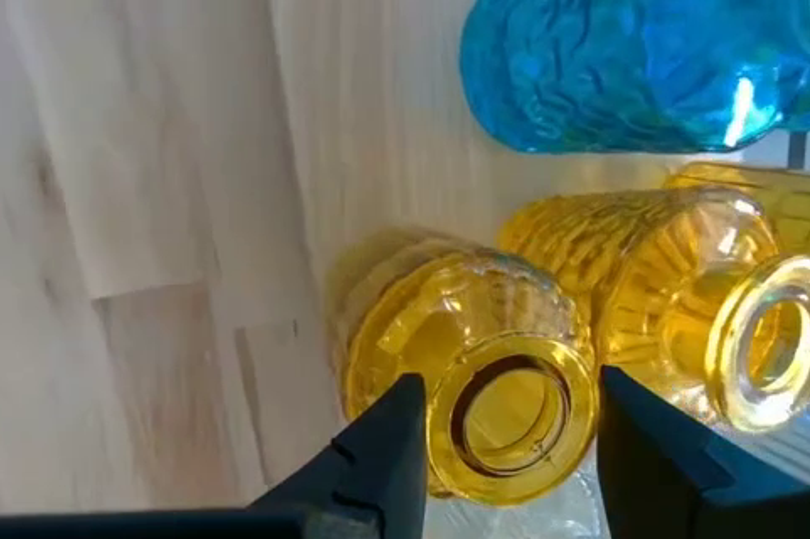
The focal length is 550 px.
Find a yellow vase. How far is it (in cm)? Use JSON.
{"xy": [714, 310], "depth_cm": 13.1}
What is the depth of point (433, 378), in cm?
10.6
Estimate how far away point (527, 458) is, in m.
0.108
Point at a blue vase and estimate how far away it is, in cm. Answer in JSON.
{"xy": [666, 76], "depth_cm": 12.2}
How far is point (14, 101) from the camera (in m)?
0.172
